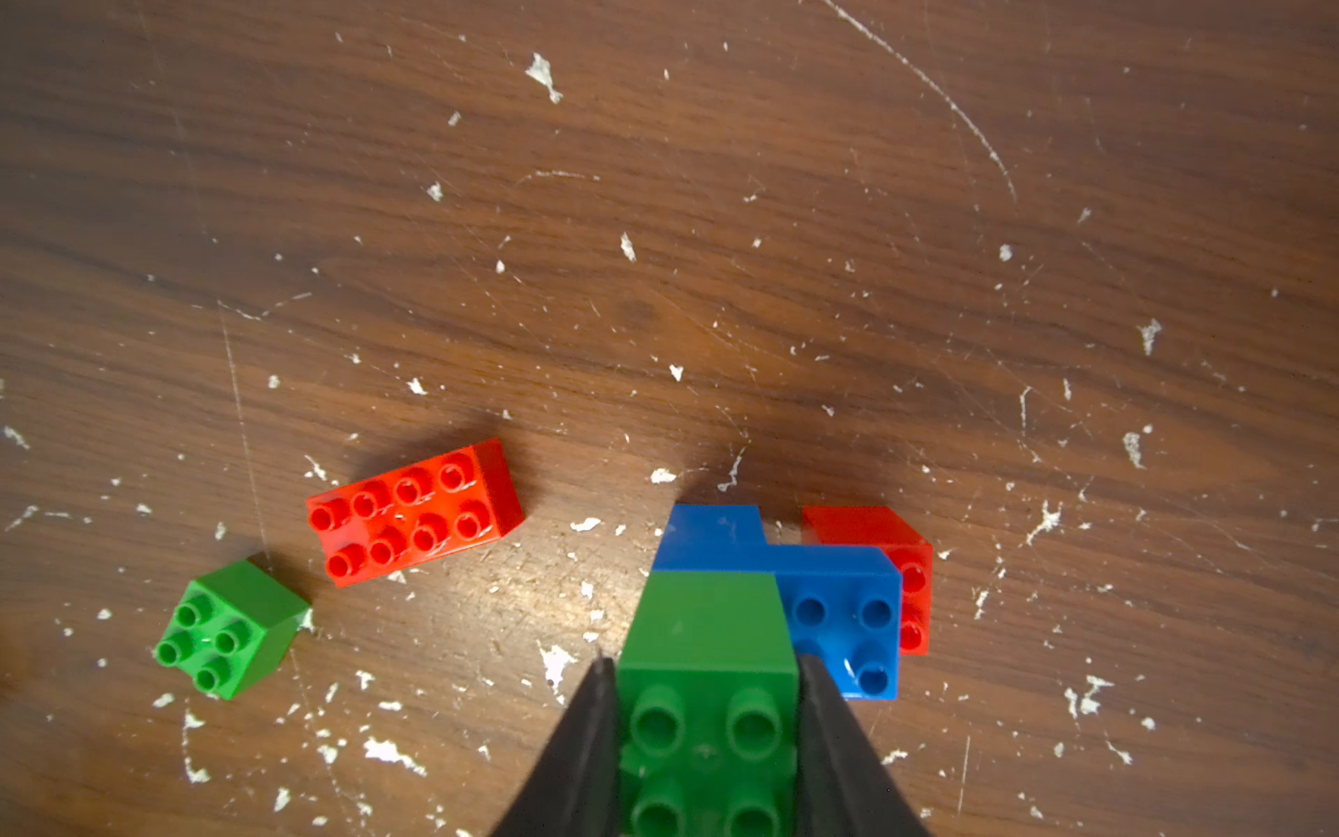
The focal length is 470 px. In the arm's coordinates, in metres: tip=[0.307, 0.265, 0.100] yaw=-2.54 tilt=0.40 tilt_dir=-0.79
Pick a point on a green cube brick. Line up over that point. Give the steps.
Green cube brick: pixel (708, 672)
Spot straight below the gripper: (694, 690)
Offset right in the picture ~ 0.003 m
Offset up in the picture ~ 0.014 m
Picture right, in the arm's axes = (cos(yaw), sin(yaw)) = (cos(-2.54), sin(-2.54)) = (-0.824, -0.566)
Picture up, in the arm's axes = (-sin(yaw), cos(yaw)) = (0.566, -0.824)
Move = offset right * picture right + offset up * picture up = 0.003 * (-0.824, -0.566) + 0.014 * (0.566, -0.824) = (0.005, -0.013) m
Goal = tip + move = (0.307, 0.265) + (0.005, -0.013) = (0.312, 0.252) m
Length of the move = sqrt(0.005**2 + (-0.013)**2) = 0.014 m
Lined up to begin with (within 0.02 m)? 0.014 < 0.02, so yes
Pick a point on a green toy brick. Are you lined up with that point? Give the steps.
Green toy brick: pixel (234, 626)
Spot straight below the gripper: (694, 690)
Offset right in the picture ~ -0.169 m
Offset up in the picture ~ -0.023 m (measured in the arm's xy plane; from this camera angle, the point appears above the landing spot)
Picture right, in the arm's axes = (cos(yaw), sin(yaw)) = (cos(-2.54), sin(-2.54)) = (-0.824, -0.566)
Picture up, in the arm's axes = (-sin(yaw), cos(yaw)) = (0.566, -0.824)
Move = offset right * picture right + offset up * picture up = -0.169 * (-0.824, -0.566) + (-0.023) * (0.566, -0.824) = (0.126, 0.115) m
Goal = tip + move = (0.307, 0.265) + (0.126, 0.115) = (0.433, 0.380) m
Length of the move = sqrt(0.126**2 + 0.115**2) = 0.171 m
Lined up (within 0.02 m)? 0.171 >= 0.02, so no
